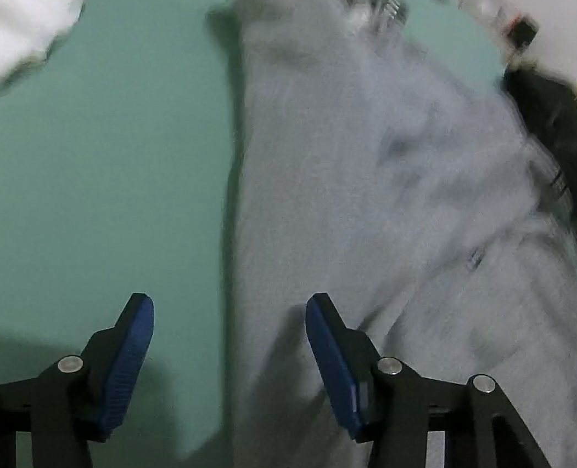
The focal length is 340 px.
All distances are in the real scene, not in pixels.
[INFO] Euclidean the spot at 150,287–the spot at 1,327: 0.075 m
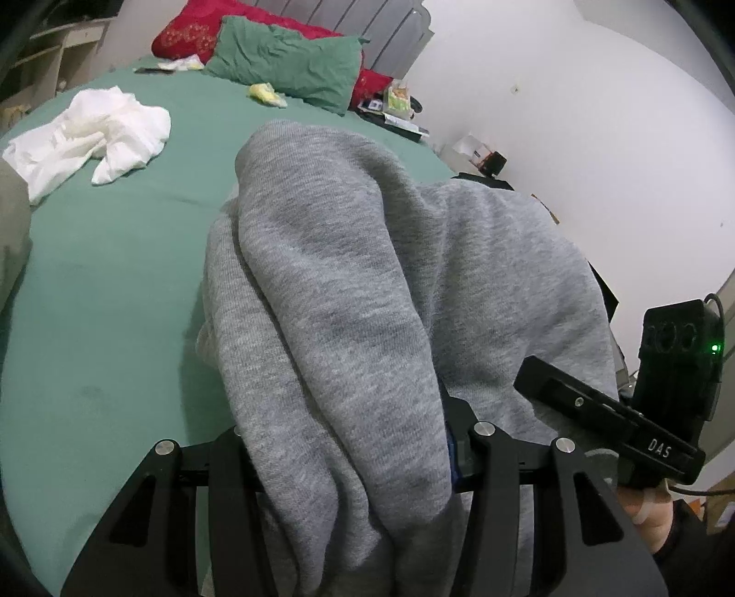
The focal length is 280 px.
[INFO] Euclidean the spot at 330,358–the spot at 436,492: 0.047 m
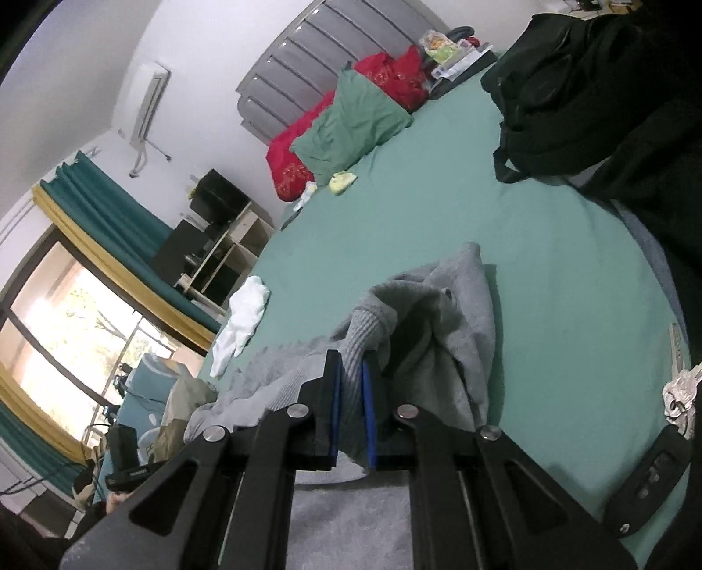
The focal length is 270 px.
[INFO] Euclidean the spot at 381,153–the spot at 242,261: 1.583 m
